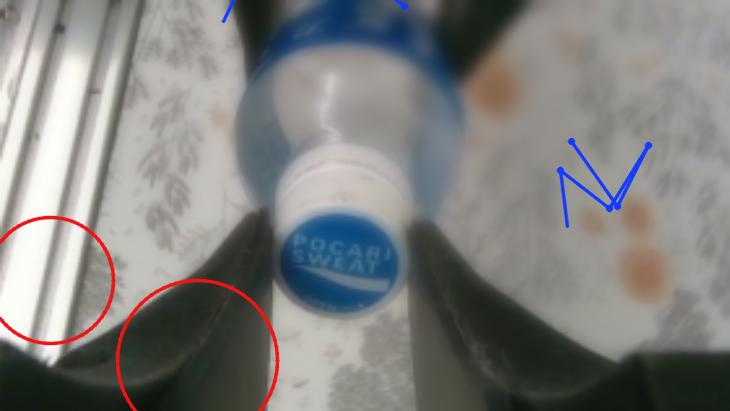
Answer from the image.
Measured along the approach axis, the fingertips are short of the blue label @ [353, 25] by 6 cm.
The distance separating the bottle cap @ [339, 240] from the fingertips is 1 cm.
